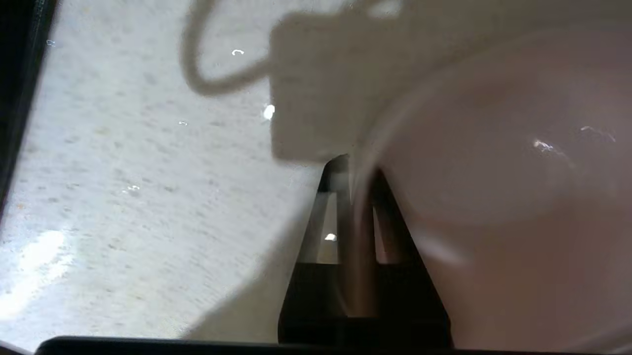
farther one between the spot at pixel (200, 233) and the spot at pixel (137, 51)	spot at pixel (200, 233)
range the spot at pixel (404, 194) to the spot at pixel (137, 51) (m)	0.12
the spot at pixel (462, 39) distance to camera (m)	0.11
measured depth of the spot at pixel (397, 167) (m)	0.13
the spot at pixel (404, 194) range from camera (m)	0.14
